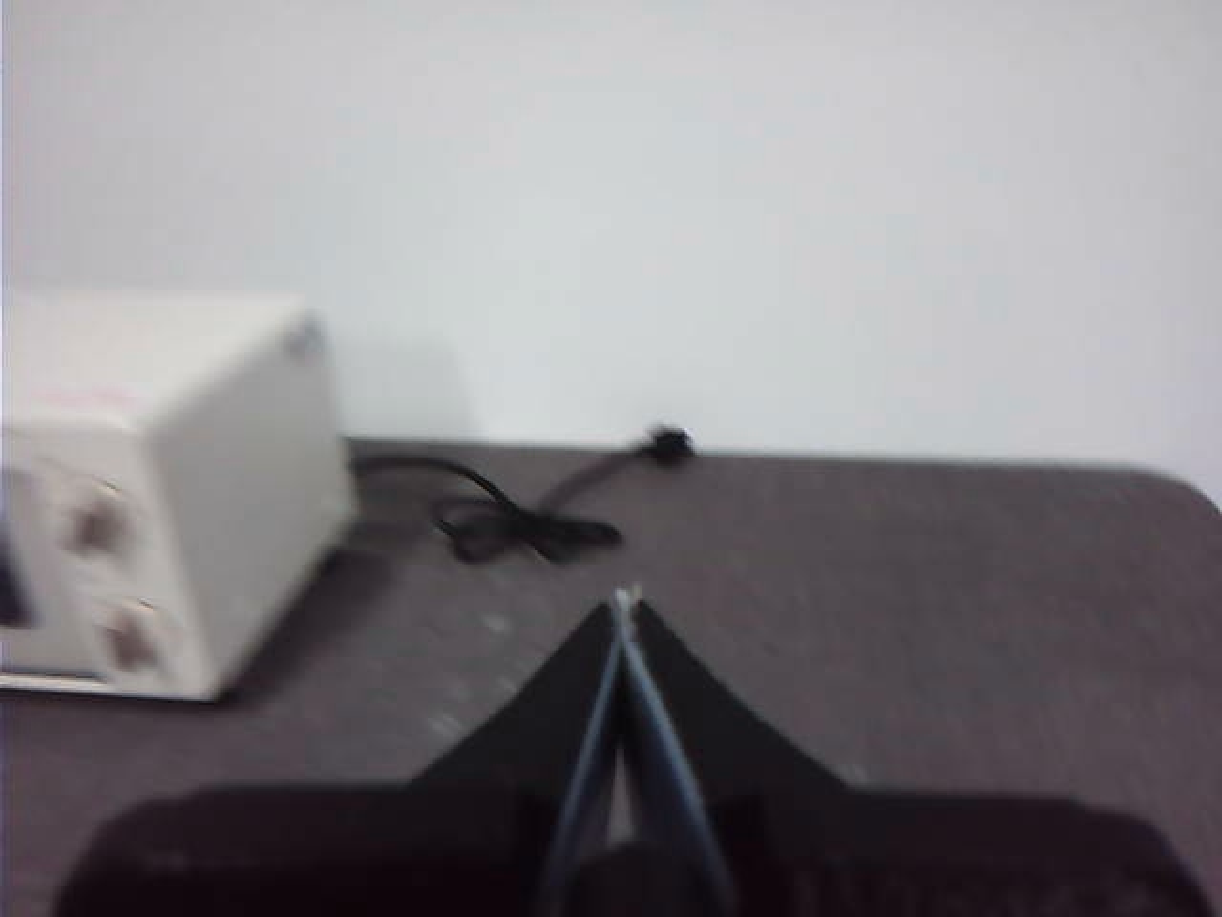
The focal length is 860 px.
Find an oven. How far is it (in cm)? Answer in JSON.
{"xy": [163, 488], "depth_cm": 43.1}
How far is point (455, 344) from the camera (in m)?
0.781
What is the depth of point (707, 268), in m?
0.728
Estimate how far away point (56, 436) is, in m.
0.411
